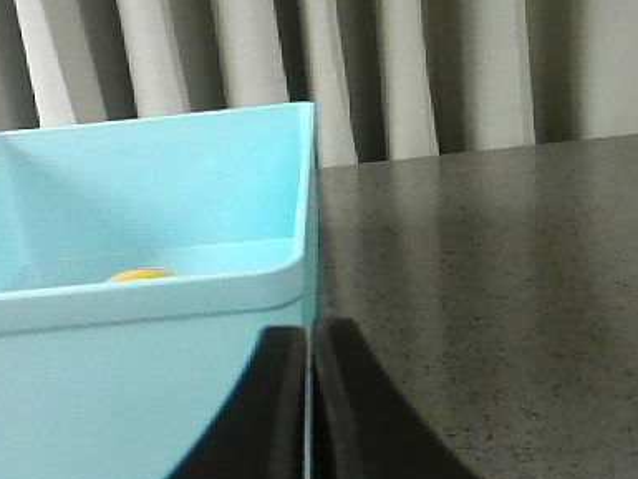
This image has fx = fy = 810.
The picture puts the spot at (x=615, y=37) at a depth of 750mm.
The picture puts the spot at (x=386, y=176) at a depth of 738mm.
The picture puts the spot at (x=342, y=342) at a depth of 107mm.
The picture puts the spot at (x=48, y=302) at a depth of 281mm.
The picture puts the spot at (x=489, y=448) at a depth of 345mm.
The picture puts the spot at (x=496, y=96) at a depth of 779mm.
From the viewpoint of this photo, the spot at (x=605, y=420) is 354mm away.
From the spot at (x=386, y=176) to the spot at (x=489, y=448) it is 419mm.
